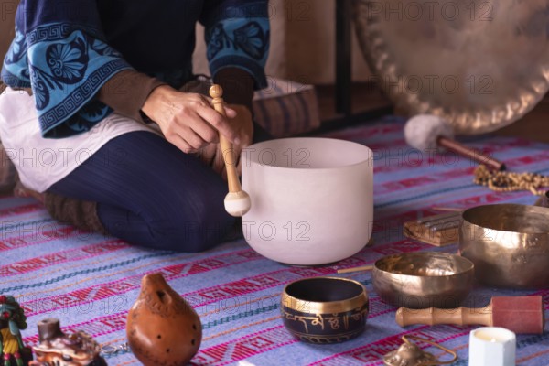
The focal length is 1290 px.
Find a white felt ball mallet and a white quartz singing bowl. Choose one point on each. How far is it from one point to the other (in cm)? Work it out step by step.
White felt ball mallet: at (235, 189), depth ≈ 195.7 cm
White quartz singing bowl: at (307, 199), depth ≈ 196.7 cm
Offset across the image ≈ 11.1 cm
Depth offset = 196.7 - 195.7 = 1.0 cm
Total distance = √(offset across the image² + depth offset²) = √(11.1² + 1.0²) = 11.1 cm
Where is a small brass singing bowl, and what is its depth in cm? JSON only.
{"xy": [423, 279], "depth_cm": 182.6}
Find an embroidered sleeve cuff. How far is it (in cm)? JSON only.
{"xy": [240, 47], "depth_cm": 232.5}
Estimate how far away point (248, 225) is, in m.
2.019
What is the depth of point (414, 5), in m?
3.124
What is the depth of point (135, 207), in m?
2.157
